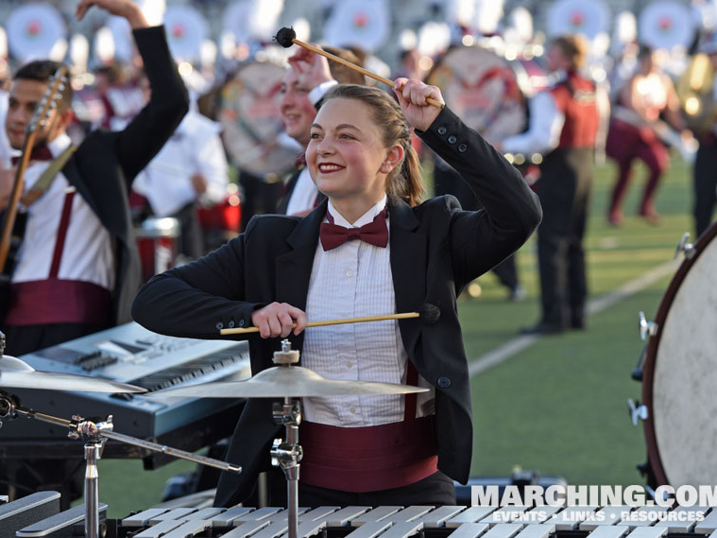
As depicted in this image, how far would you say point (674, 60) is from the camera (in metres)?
53.4

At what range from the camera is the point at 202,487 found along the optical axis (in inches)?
360

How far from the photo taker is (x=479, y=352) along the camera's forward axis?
1692 cm

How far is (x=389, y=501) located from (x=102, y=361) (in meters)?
1.84

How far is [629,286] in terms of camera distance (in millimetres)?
21741

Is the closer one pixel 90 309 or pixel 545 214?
pixel 90 309

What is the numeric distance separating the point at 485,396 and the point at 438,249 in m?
7.99

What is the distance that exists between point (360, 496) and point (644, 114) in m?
27.3

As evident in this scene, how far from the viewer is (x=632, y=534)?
5494mm

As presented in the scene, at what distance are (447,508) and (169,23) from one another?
4263 centimetres

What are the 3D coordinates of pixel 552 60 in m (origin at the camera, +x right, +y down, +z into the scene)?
(1.37, -1.47, 18.96)

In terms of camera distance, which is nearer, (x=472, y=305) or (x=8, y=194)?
(x=8, y=194)

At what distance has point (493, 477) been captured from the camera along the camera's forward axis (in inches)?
410

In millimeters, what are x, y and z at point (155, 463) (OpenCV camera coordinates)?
(-574, 550, 7569)

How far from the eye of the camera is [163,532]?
5596 millimetres

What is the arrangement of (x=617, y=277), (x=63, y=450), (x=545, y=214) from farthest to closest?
1. (x=617, y=277)
2. (x=545, y=214)
3. (x=63, y=450)

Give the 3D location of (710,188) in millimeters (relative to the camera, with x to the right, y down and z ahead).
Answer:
(2744, -625, 20884)

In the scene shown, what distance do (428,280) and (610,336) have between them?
11.5m

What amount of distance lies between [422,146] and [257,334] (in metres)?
23.2

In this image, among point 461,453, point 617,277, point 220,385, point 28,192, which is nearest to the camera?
point 220,385

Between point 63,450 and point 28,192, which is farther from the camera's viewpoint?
point 28,192

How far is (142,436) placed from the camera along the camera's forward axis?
727cm

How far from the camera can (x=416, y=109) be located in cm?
613
